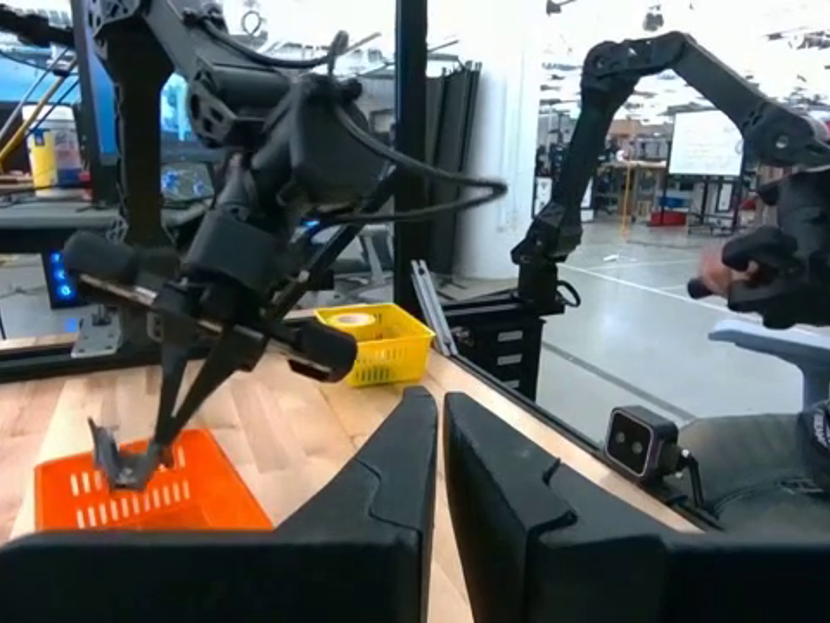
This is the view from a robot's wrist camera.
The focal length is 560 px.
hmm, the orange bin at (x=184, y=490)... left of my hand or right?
left
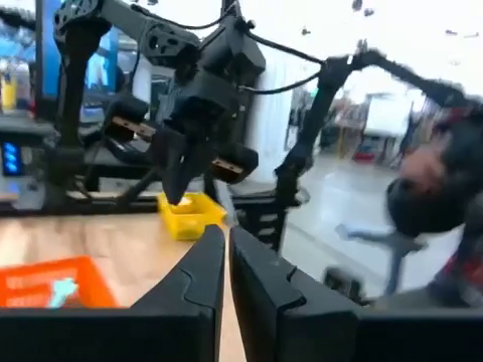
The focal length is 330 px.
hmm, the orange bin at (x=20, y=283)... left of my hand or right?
left
